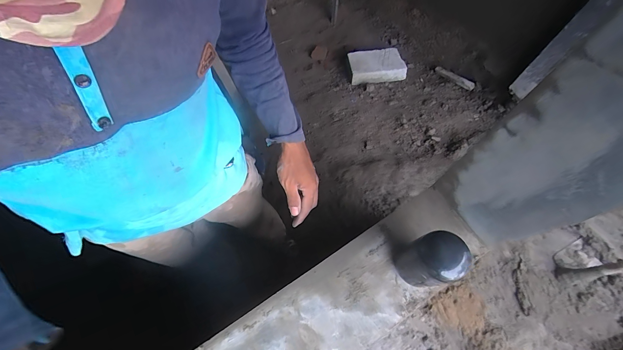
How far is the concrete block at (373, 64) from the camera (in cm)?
180.2
